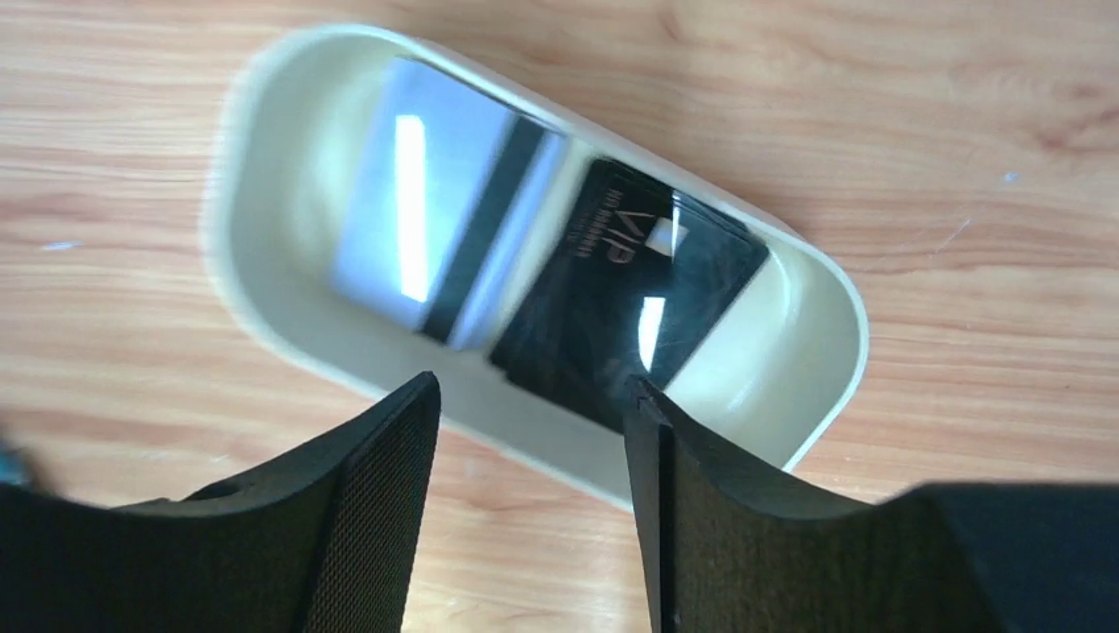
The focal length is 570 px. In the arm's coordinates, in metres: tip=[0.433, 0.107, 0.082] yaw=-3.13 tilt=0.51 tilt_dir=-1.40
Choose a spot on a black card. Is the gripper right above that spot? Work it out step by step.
Black card: pixel (620, 296)
Going straight down, the gripper lands at: (550, 313)
Gap right in the picture ≈ 0.024 m
Gap up in the picture ≈ 0.008 m
Picture right, in the arm's axes = (cos(yaw), sin(yaw)) = (cos(-3.13), sin(-3.13)) = (-1.000, -0.012)
Picture up, in the arm's axes = (-sin(yaw), cos(yaw)) = (0.012, -1.000)
Move = gap right × picture right + gap up × picture up = 0.024 × (-1.000, -0.012) + 0.008 × (0.012, -1.000) = (-0.024, -0.008) m
New position = tip + move = (0.433, 0.107) + (-0.024, -0.008) = (0.409, 0.099) m
Length of the move = √((-0.024)² + (-0.008)²) = 0.025 m
Lined up (within 0.02 m)? 0.025 ≥ 0.02, so no
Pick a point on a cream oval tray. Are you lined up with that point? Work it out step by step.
Cream oval tray: pixel (841, 305)
Going straight down, the gripper lands at: (550, 313)
Gap right in the picture ≈ 0.092 m
Gap up in the picture ≈ 0.011 m
Picture right, in the arm's axes = (cos(yaw), sin(yaw)) = (cos(-3.13), sin(-3.13)) = (-1.000, -0.012)
Picture up, in the arm's axes = (-sin(yaw), cos(yaw)) = (0.012, -1.000)
Move = gap right × picture right + gap up × picture up = 0.092 × (-1.000, -0.012) + 0.011 × (0.012, -1.000) = (-0.092, -0.012) m
New position = tip + move = (0.433, 0.107) + (-0.092, -0.012) = (0.341, 0.095) m
Length of the move = √((-0.092)² + (-0.012)²) = 0.093 m
Lined up (within 0.02 m)? 0.093 ≥ 0.02, so no
